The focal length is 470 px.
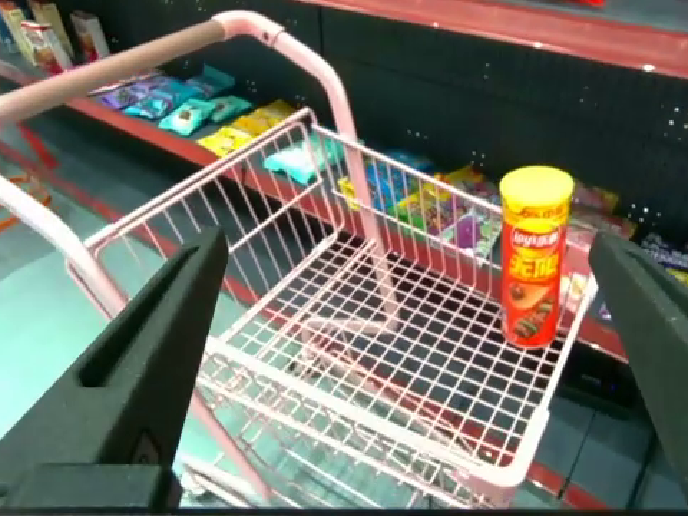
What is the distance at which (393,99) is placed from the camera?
1027 millimetres

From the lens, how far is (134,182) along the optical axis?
5.905 ft

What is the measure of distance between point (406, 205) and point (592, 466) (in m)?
0.649

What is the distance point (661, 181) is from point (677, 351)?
86.6 cm

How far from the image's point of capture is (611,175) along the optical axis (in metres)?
0.827

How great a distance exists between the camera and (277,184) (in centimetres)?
99.1

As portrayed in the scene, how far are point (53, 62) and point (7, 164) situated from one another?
801 mm

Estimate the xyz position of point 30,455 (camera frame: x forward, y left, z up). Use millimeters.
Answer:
(68, 44, -28)

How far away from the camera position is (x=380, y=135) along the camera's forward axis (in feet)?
3.611

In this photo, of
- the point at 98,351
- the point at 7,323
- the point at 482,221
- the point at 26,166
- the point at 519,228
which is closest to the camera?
the point at 98,351

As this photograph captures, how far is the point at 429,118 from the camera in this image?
0.996 meters

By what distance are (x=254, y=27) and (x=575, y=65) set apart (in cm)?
52.7

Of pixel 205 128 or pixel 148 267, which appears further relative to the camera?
pixel 148 267

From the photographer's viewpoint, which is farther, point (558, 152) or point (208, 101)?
point (208, 101)

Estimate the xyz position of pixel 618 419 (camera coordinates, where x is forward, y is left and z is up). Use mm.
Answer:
(950, -590, -346)

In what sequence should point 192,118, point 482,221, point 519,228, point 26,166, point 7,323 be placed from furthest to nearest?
point 26,166 > point 7,323 > point 192,118 > point 482,221 > point 519,228

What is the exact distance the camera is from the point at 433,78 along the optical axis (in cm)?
94.1

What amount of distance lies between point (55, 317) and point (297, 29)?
3.862 feet

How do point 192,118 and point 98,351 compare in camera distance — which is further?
point 192,118

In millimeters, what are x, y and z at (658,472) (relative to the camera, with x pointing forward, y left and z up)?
(879, -632, -430)

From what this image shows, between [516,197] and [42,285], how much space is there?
1700 millimetres

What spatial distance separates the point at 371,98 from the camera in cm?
105.9

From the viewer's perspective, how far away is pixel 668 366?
0.288 ft
